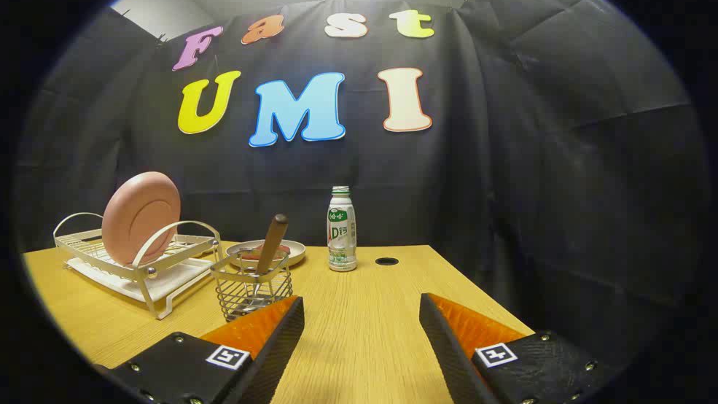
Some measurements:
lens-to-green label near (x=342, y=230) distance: 47.1 centimetres.
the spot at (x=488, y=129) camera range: 72.2 centimetres.
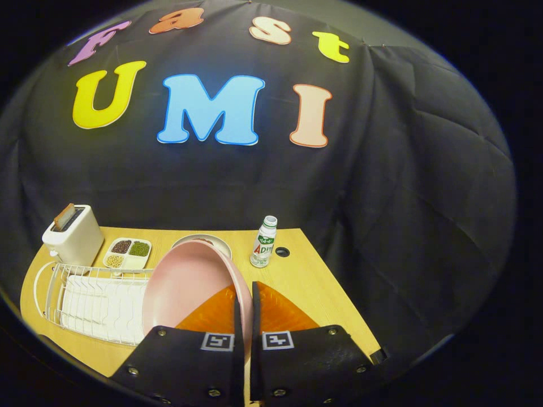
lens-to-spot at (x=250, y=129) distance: 59.1 centimetres.
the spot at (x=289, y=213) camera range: 81.8 centimetres.
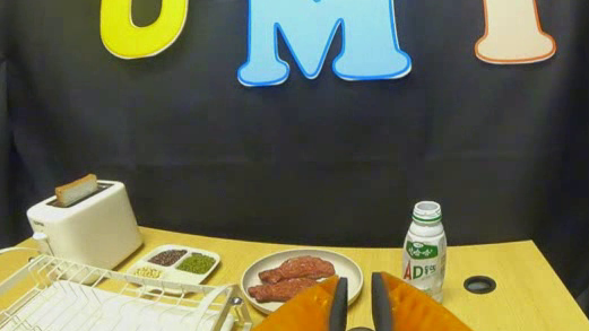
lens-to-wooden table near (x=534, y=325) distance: 39.3 centimetres.
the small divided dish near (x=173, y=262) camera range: 68.1 centimetres.
